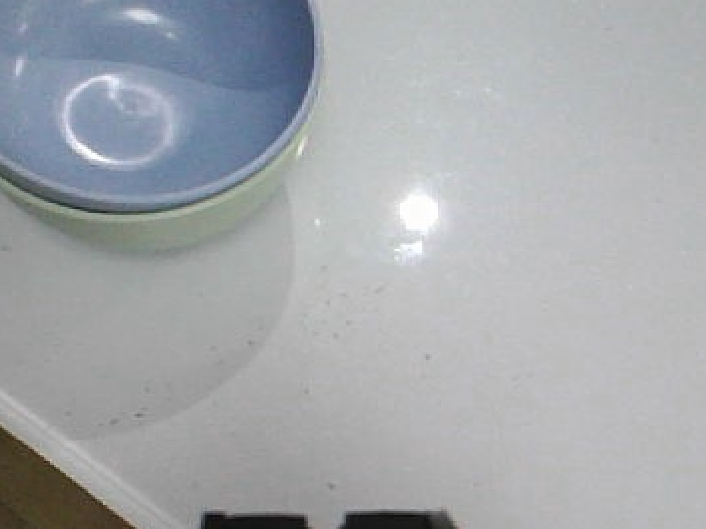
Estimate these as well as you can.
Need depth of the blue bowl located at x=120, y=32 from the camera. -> 0.394 metres.
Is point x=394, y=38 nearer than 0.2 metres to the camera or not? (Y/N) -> N.
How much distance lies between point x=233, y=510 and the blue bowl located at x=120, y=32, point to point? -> 0.197 metres.
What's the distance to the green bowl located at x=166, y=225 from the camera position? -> 0.326 metres.
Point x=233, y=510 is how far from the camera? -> 0.319 metres.
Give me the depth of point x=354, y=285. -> 0.365 metres.
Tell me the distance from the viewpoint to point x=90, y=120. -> 0.387 metres.
